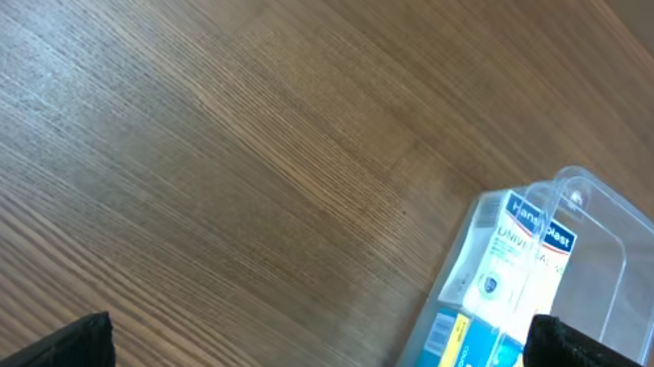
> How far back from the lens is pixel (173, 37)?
0.309 m
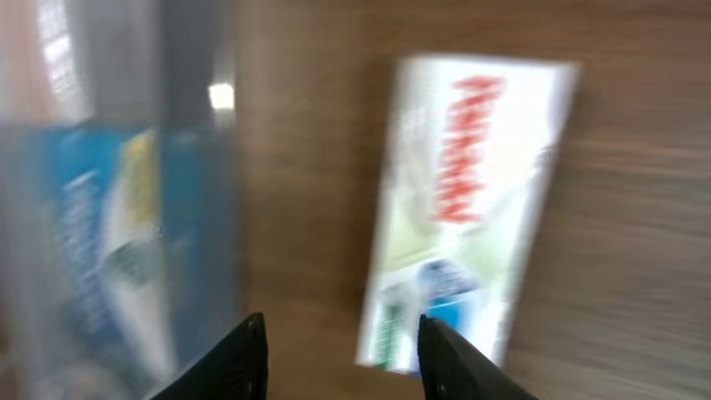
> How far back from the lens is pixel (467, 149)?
0.118 m
